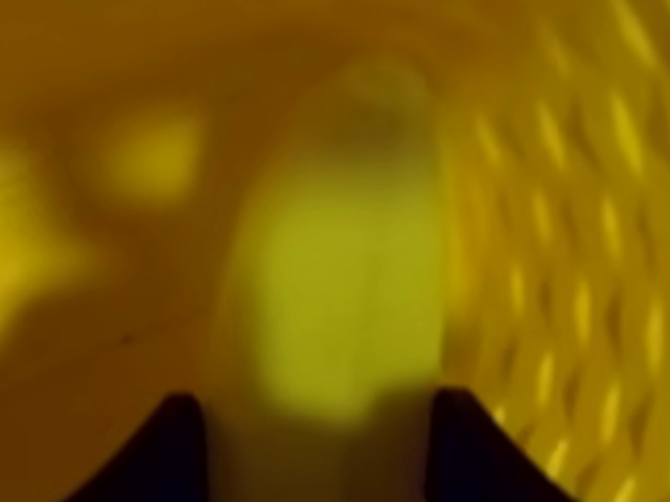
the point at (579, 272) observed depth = 183 millimetres
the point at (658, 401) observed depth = 169 millimetres
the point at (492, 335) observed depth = 206 millimetres
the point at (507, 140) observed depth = 181 millimetres
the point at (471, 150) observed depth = 187 millimetres
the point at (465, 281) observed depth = 204 millimetres
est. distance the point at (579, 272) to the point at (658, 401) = 35 millimetres
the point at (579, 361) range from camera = 186 millimetres
